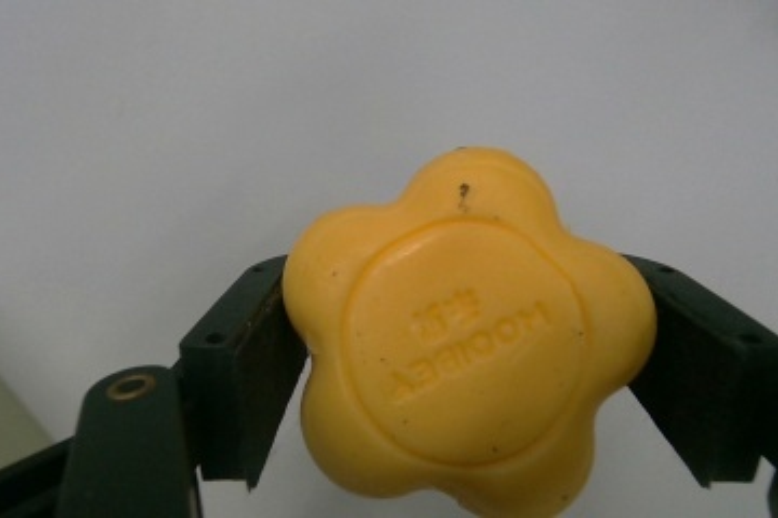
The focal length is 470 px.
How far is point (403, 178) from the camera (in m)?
0.174
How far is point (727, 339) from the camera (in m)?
0.068
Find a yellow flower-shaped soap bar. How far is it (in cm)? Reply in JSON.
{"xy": [474, 318], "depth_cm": 6.8}
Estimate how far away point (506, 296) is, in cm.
6.7
